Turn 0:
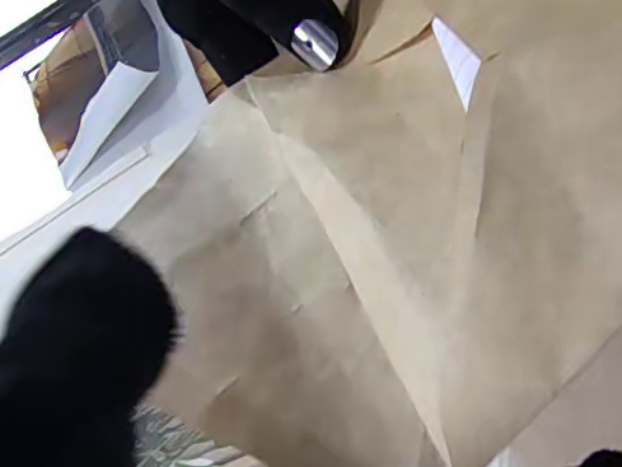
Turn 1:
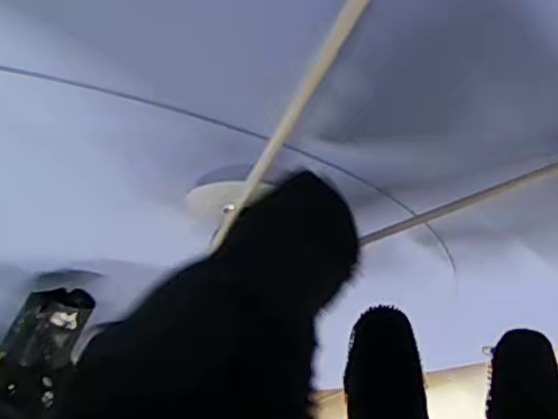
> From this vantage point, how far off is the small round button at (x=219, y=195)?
15.2 centimeters
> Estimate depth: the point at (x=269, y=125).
12.6 centimeters
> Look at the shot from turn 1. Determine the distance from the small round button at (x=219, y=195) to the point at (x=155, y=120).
2.8 centimeters
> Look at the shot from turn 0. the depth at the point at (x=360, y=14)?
22.2 centimeters
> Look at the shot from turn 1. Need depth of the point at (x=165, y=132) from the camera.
13.3 centimeters
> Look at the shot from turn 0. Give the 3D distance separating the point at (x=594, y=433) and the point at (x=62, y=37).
271.2 centimeters
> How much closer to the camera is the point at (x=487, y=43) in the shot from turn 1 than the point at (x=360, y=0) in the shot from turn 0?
12.2 centimeters
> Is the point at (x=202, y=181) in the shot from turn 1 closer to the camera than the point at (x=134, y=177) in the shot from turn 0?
yep
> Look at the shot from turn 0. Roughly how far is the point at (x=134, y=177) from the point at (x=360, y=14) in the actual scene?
98.4 centimeters
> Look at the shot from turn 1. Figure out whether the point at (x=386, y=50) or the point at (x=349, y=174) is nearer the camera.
the point at (x=386, y=50)
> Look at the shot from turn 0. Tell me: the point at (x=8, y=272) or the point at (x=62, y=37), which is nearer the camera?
the point at (x=8, y=272)
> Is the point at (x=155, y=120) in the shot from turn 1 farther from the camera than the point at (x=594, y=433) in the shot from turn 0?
nope
